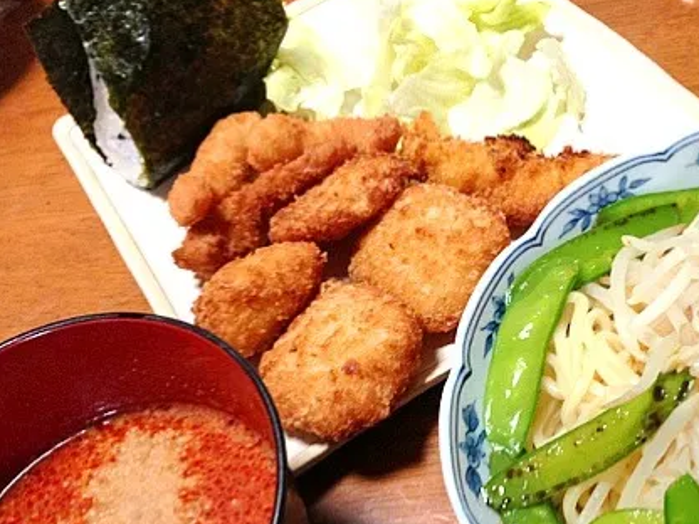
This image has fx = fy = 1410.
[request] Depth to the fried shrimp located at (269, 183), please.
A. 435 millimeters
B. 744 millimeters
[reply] A
